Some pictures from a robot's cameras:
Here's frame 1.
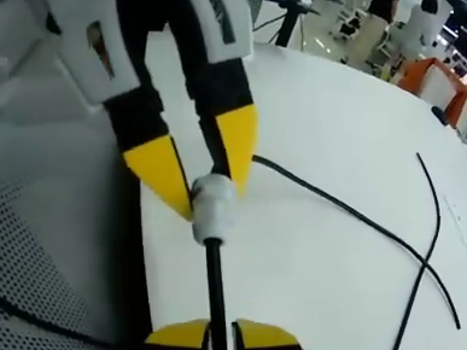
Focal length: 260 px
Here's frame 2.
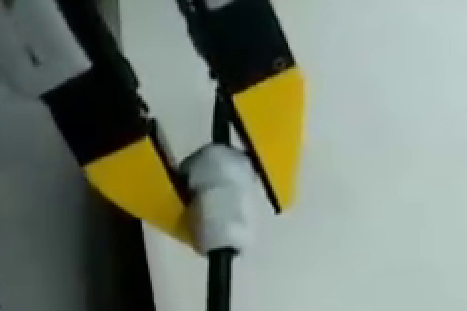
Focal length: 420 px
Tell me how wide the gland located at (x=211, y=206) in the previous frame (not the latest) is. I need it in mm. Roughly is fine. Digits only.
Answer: 17
